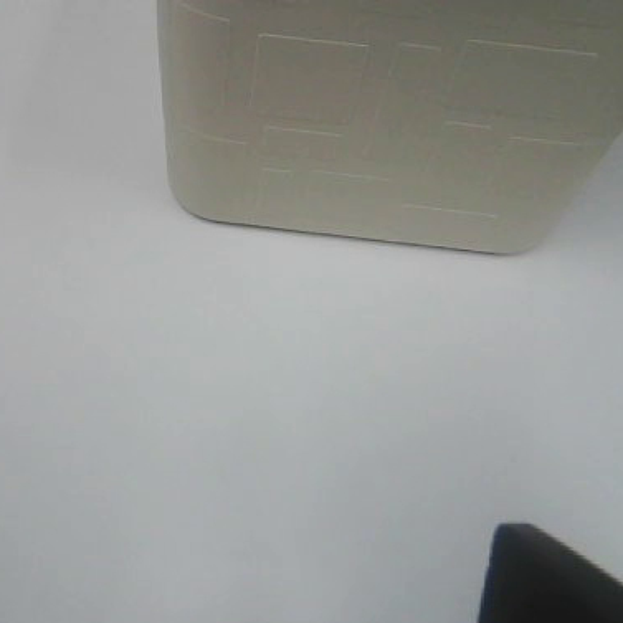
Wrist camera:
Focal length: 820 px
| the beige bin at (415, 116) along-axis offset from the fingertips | 0.294 m |
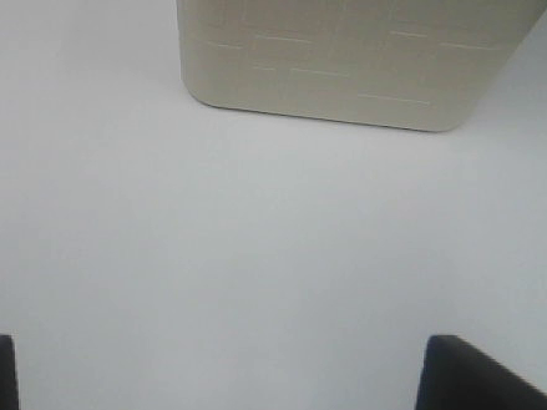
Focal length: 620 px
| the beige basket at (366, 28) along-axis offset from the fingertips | 0.294 m |
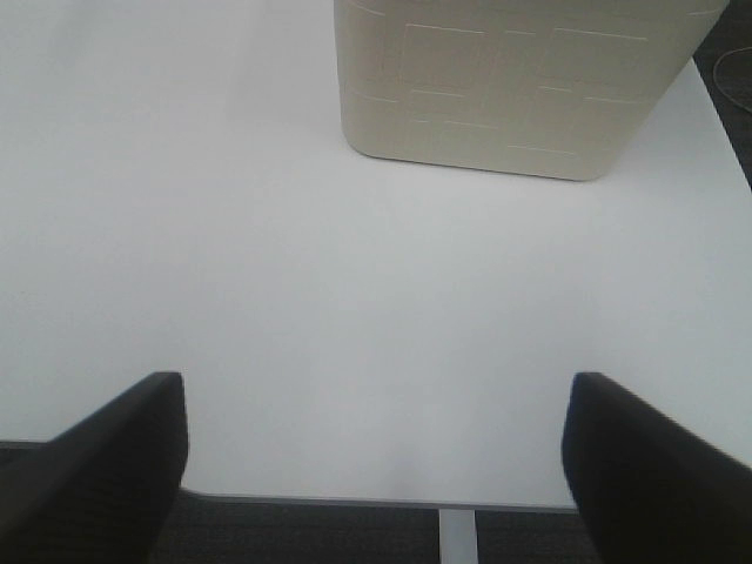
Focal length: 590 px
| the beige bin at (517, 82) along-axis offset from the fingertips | 0.294 m |
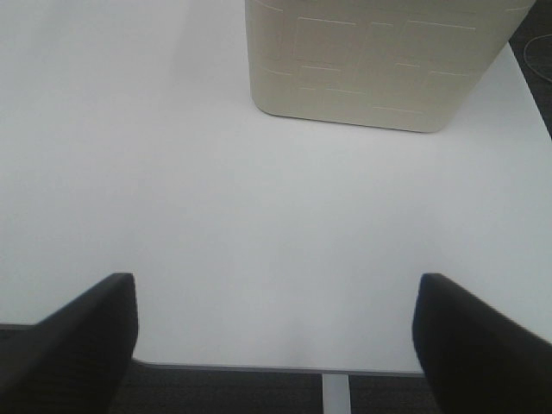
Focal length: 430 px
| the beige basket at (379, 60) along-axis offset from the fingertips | 0.294 m |
